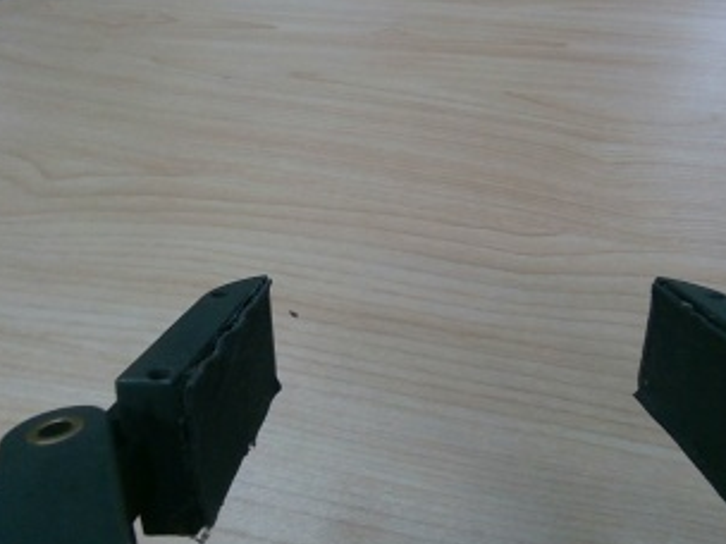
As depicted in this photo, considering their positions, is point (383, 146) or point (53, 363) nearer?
point (53, 363)

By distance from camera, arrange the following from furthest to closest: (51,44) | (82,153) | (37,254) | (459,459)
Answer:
1. (51,44)
2. (82,153)
3. (37,254)
4. (459,459)

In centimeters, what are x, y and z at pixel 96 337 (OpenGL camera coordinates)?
(-8.6, -2.1, -17.7)

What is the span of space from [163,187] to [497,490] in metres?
0.179

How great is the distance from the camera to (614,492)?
0.402 feet

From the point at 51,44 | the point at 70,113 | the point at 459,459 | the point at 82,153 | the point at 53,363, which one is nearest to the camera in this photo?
the point at 459,459

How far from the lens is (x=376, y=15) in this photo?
0.321 m

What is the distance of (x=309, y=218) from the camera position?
20.4 cm

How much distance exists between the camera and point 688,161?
0.657ft

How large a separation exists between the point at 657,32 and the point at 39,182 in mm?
321

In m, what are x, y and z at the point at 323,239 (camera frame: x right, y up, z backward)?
(-0.014, 0.012, -0.195)

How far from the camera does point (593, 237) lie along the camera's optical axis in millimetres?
179

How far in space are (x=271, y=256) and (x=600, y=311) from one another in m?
0.115

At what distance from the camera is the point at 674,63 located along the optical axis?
0.250m

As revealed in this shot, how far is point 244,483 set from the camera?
13.8 cm

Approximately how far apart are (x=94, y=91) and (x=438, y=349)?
0.808ft

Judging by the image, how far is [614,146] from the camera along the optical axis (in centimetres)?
21.2

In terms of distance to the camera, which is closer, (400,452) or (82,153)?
(400,452)

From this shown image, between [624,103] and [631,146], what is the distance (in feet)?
0.113

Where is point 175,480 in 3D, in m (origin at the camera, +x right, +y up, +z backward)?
(-0.024, -0.027, -0.069)

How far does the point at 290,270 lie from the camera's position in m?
0.186

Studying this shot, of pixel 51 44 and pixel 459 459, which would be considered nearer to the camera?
pixel 459 459

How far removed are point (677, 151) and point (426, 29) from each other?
16.3 centimetres
